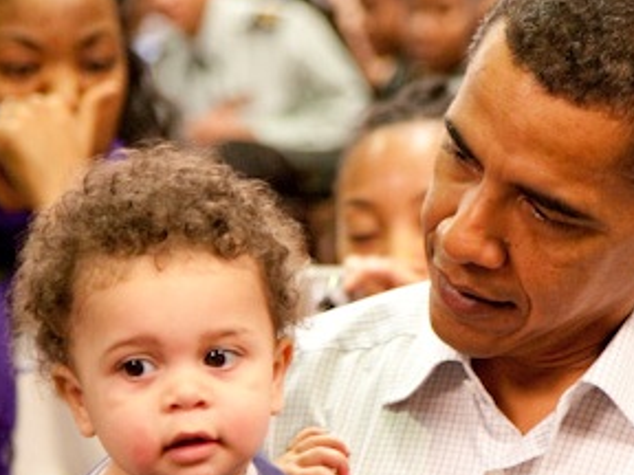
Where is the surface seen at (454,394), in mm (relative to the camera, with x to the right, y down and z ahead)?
(147, 168, 1892)

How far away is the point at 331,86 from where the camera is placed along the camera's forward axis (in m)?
6.63

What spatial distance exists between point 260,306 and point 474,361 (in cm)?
27

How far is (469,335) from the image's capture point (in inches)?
70.2

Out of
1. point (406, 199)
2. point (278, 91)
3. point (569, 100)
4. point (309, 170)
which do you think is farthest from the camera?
point (278, 91)

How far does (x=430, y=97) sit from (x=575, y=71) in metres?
1.48

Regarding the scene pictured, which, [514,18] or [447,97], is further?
[447,97]

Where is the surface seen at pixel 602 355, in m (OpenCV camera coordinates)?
(0.29, 0.12, 1.81)

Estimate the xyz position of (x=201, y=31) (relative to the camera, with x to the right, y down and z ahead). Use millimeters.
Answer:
(-439, -785, 6885)

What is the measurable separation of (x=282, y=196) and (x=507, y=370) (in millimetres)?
1713

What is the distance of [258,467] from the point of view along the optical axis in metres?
1.80

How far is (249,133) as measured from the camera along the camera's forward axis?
6.18 meters

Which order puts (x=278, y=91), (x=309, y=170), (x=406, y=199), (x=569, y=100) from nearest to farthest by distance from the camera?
(x=569, y=100) < (x=406, y=199) < (x=309, y=170) < (x=278, y=91)

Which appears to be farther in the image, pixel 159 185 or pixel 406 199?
pixel 406 199

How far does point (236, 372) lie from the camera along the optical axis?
1739mm

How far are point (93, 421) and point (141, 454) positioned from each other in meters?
0.09

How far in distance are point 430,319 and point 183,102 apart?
4940mm

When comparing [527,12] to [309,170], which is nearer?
[527,12]

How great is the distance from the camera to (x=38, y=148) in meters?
2.53

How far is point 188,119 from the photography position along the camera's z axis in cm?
642

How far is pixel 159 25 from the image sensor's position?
7028 mm

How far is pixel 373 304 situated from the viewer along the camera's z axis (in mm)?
2044

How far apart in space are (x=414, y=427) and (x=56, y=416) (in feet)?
2.52
